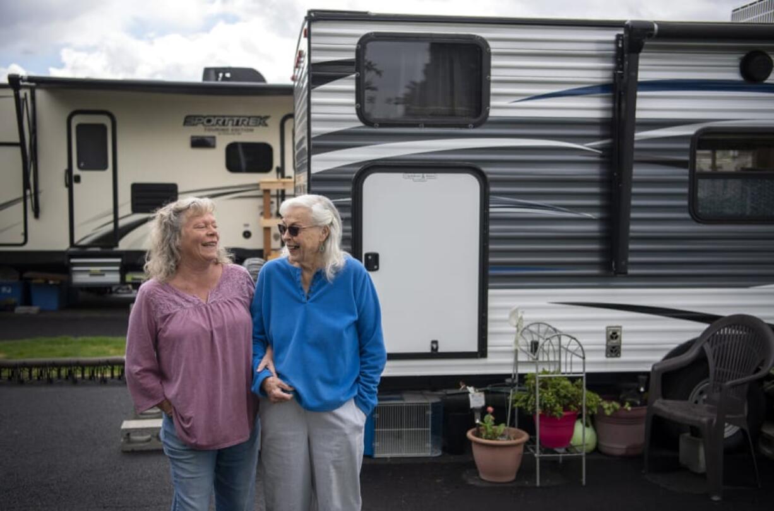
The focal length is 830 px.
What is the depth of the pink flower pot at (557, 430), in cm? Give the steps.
Opposite edges: (536, 416), (577, 416)
Real span ≈ 25.7 cm
Span in the image = 577 - 536 = 41 px
Distance from the camera = focal length * real span / span in the image = 830 * 25.7 / 41 = 520.3 cm
